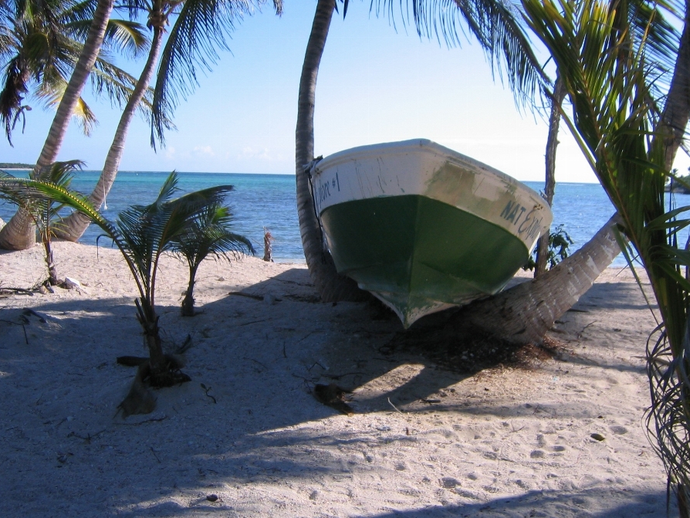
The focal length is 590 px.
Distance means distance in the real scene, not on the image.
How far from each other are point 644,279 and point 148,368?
8652 mm

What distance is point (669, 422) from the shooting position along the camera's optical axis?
202 cm

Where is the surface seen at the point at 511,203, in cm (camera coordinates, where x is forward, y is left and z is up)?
(507, -142, 47)

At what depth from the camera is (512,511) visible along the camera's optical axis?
3.09 meters

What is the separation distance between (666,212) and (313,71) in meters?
5.79

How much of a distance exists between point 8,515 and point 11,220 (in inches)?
309

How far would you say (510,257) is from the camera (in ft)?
18.3

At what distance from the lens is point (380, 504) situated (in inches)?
123

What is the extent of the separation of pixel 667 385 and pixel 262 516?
197cm

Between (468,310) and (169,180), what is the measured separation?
3.14 metres

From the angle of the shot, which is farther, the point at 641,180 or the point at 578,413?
the point at 578,413

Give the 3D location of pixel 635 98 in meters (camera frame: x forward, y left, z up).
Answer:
(2.28, -1.11, 0.62)

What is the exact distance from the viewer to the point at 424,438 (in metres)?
4.04

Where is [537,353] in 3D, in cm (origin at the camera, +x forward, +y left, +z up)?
(580, -189, -92)

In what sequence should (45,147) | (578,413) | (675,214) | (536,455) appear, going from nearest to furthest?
(675,214)
(536,455)
(578,413)
(45,147)

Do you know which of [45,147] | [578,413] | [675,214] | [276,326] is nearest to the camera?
[675,214]

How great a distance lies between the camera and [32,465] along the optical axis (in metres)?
3.45

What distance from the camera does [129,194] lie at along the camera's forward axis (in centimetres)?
4505

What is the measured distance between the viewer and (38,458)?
357 centimetres

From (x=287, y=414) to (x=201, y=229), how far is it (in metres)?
2.21

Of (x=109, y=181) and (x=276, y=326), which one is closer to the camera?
(x=276, y=326)

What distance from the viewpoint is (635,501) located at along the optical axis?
3.20m

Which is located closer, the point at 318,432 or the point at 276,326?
the point at 318,432
